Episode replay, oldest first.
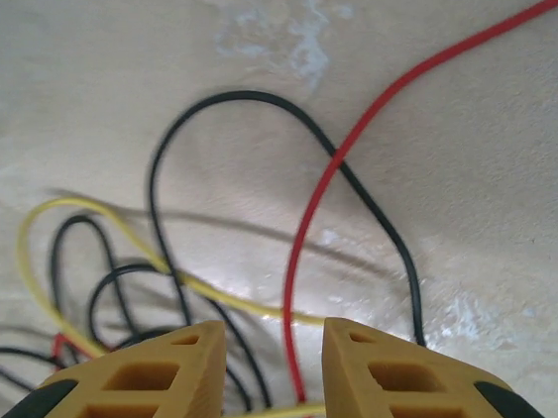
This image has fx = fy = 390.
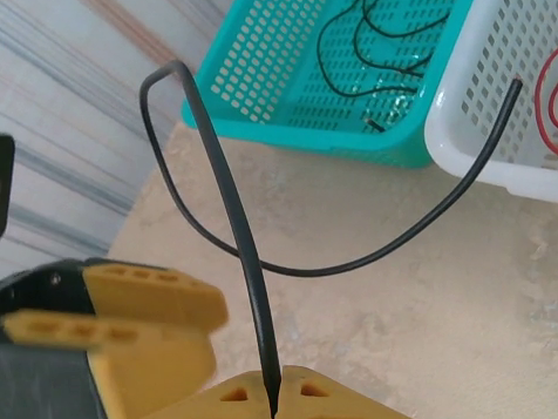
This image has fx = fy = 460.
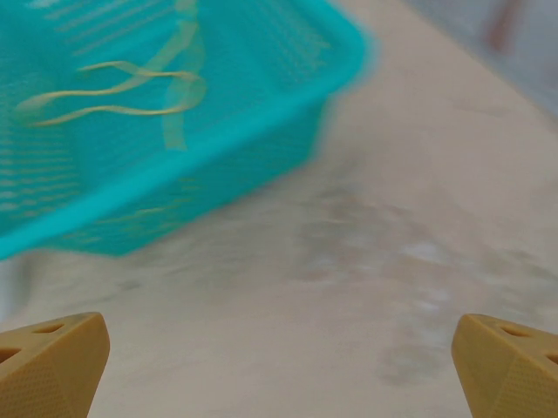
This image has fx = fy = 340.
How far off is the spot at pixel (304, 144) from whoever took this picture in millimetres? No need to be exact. 254
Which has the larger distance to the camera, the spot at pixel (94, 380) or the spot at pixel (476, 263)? spot at pixel (476, 263)
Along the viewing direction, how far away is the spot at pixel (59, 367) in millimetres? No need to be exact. 77
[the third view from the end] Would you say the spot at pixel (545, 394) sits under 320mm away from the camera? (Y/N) Y
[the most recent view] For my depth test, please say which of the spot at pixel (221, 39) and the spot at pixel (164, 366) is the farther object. spot at pixel (221, 39)
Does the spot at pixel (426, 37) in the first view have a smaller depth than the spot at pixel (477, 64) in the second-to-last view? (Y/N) Y
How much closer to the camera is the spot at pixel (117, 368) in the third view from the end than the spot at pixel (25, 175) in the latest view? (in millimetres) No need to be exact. 182
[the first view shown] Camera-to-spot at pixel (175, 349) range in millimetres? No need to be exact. 76
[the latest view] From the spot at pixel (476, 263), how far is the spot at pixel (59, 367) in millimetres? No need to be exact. 240
